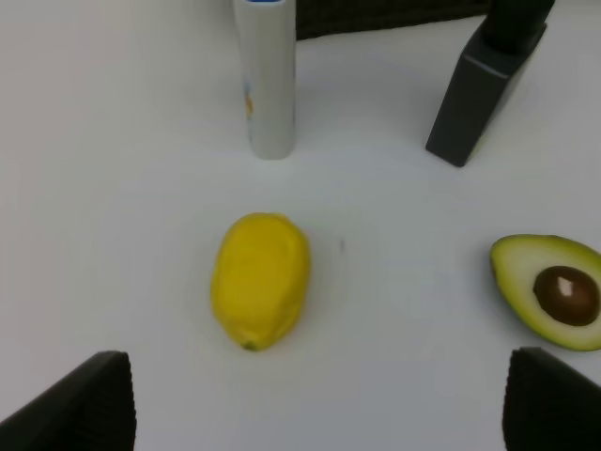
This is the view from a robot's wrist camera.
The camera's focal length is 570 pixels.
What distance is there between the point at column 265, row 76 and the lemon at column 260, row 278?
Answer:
0.119 m
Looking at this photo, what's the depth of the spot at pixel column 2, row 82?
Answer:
0.464 m
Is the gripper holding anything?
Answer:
No, there is nothing held between its fingers.
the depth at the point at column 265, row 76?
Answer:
0.338 m
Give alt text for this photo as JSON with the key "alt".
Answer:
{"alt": "A yellow lemon-like fruit and a halved avocado on a white surface, with dark gripper fingers at the lower corners"}
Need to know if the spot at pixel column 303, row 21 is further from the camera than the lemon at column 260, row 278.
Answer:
yes
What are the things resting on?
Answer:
A plain white surface
